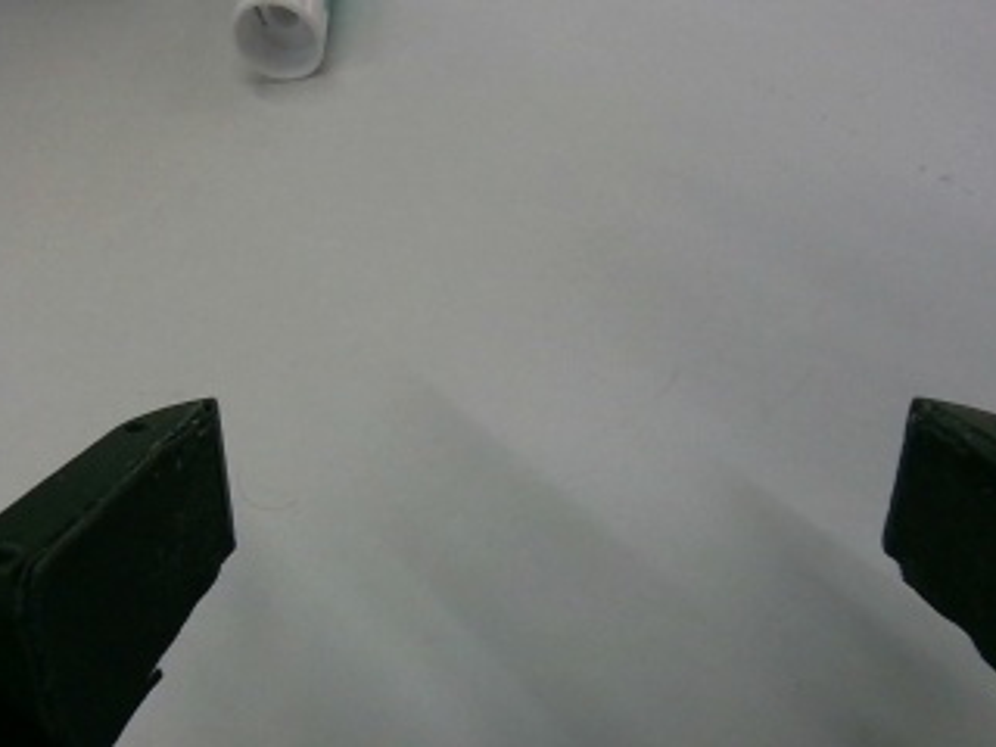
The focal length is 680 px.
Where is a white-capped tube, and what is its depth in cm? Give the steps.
Location: (287, 57)
Endpoints: (238, 40), (325, 40)
Size in pixels = 325 - 238 = 87 px
Physical size ≈ 2.4 cm
Depth = focal length * physical size / size in pixels = 680 * 2.4 / 87 = 18.8 cm
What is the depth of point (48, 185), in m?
0.190
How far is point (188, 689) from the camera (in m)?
0.118
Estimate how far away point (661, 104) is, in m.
0.174
